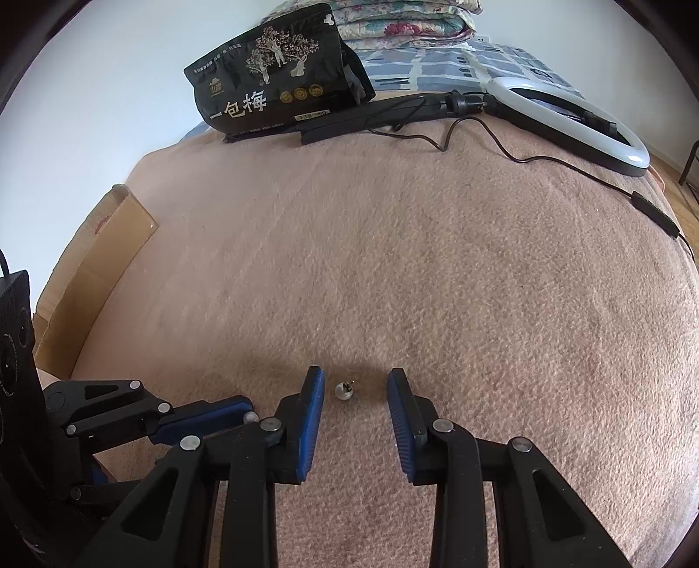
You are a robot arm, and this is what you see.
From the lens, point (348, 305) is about 14.8 centimetres away.
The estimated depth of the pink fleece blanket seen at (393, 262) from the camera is 15.5 centimetres.
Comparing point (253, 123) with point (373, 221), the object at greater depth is point (253, 123).
